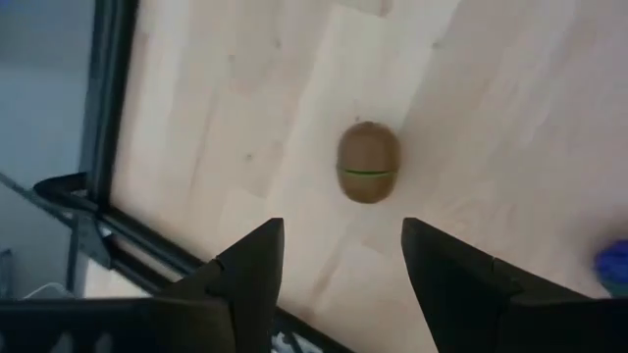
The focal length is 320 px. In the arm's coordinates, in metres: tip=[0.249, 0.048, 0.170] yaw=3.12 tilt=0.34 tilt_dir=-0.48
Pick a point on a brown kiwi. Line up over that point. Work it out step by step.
Brown kiwi: pixel (370, 162)
Spot straight below the gripper: (387, 170)
Offset right in the picture ≈ -0.013 m
Offset up in the picture ≈ 0.006 m
Picture right, in the arm's axes = (cos(yaw), sin(yaw)) = (cos(3.12), sin(3.12)) = (-1.000, 0.022)
Picture up, in the arm's axes = (-sin(yaw), cos(yaw)) = (-0.022, -1.000)
Move = offset right × picture right + offset up × picture up = -0.013 × (-1.000, 0.022) + 0.006 × (-0.022, -1.000) = (0.013, -0.006) m
Goal = tip + move = (0.249, 0.048) + (0.013, -0.006) = (0.262, 0.042) m
Length of the move = √(0.013² + (-0.006)²) = 0.014 m
Lined up before moving (within 0.02 m)? 0.014 < 0.02, so yes
